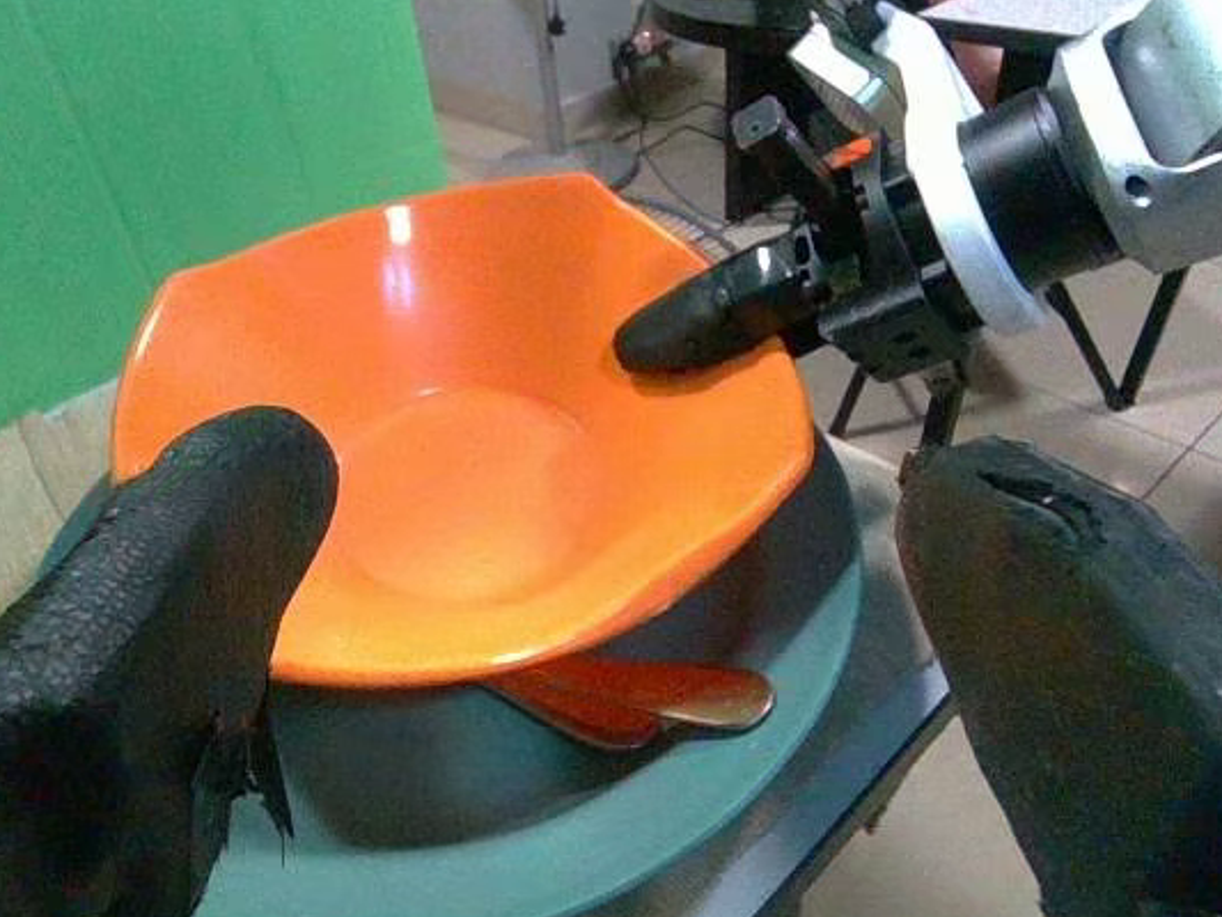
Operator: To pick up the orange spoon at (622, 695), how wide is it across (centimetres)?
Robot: Around 2.0 cm
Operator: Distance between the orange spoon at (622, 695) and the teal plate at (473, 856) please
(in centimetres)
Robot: Around 5.0 cm
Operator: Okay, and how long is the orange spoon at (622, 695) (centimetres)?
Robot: Around 6.6 cm
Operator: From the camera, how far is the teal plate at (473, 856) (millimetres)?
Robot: Around 214 mm
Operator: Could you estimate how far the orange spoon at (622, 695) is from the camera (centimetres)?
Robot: Around 22.9 cm
